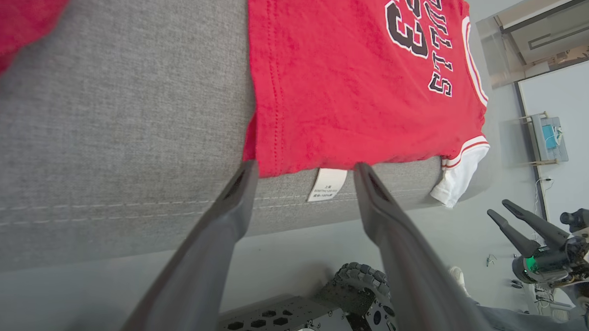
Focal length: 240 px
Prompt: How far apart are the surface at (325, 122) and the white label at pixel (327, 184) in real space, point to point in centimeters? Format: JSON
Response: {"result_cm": 4.7}

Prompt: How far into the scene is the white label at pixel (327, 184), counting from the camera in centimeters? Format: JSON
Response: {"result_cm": 18.1}

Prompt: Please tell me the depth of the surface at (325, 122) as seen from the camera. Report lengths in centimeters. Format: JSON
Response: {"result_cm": 16.6}

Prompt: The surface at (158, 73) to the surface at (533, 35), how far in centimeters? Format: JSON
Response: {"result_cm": 458.1}

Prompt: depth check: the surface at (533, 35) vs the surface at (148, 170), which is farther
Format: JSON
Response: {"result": "surface at (533, 35)"}

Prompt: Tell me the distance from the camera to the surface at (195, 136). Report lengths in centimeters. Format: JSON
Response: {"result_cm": 11.8}

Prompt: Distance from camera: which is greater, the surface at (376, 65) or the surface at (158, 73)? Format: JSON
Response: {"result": "surface at (376, 65)"}

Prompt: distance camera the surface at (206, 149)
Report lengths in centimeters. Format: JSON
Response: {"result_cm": 12.2}

